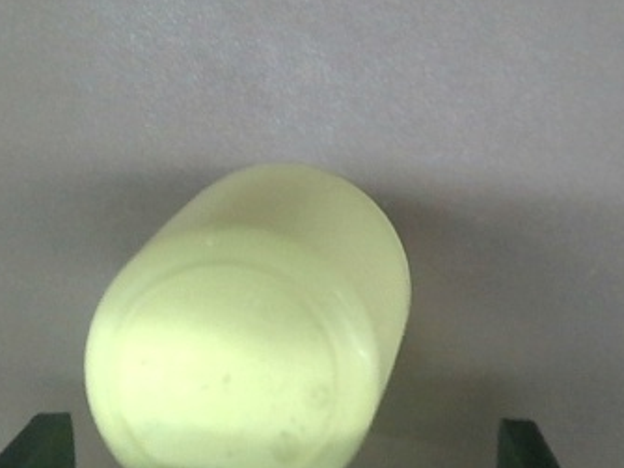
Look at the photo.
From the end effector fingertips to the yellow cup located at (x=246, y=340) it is 1.8 in.
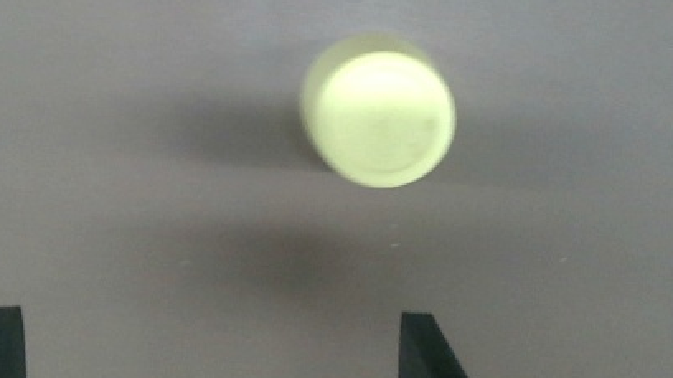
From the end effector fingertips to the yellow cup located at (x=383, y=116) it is 4.9 in.
